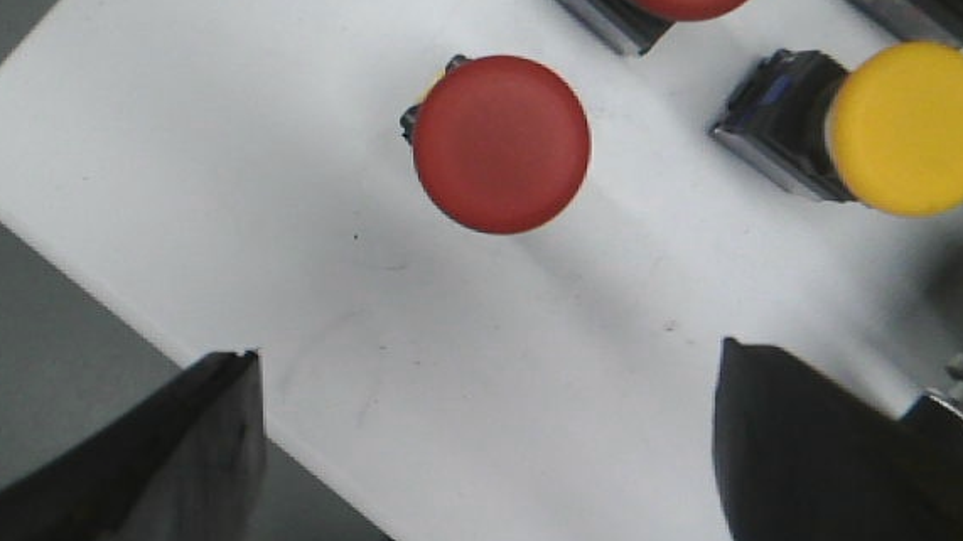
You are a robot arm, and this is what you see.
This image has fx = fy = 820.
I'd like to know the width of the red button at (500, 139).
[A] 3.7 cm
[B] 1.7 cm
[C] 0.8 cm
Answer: A
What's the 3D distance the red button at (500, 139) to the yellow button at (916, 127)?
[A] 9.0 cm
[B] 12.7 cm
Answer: A
